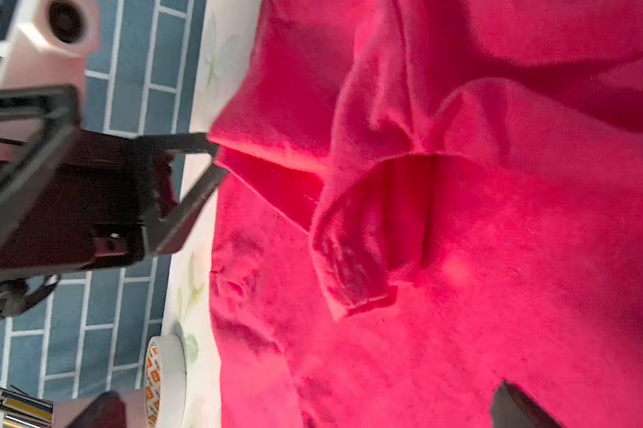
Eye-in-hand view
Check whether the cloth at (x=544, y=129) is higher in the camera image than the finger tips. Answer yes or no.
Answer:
yes
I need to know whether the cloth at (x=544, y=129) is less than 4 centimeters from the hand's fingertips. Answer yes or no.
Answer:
no
